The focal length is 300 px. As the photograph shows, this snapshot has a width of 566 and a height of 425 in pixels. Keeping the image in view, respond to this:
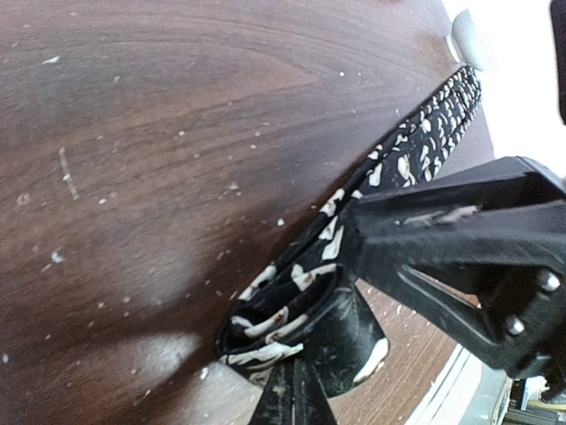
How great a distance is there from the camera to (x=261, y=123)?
131 mm

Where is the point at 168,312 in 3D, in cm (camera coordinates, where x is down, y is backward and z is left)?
(3.3, -9.8, 4.4)

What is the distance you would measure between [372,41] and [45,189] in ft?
0.787

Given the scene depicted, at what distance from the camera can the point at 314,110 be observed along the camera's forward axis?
15.3 centimetres

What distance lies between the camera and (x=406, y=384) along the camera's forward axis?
0.200 m

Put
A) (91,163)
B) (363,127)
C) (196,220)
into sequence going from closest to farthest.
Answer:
(91,163) < (196,220) < (363,127)

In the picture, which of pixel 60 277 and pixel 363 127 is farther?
pixel 363 127

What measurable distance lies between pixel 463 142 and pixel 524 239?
0.324 meters

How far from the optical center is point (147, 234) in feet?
0.313

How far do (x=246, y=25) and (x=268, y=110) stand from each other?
4.9cm

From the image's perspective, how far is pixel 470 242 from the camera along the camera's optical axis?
0.240 ft

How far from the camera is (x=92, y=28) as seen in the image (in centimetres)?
8.1

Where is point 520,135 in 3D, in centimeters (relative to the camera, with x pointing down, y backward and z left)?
(-16.6, -44.2, -44.3)

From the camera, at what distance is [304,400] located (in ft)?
0.224

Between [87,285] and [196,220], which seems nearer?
[87,285]

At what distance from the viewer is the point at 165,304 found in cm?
9.7

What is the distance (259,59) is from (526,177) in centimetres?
13.3

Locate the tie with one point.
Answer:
[402, 160]
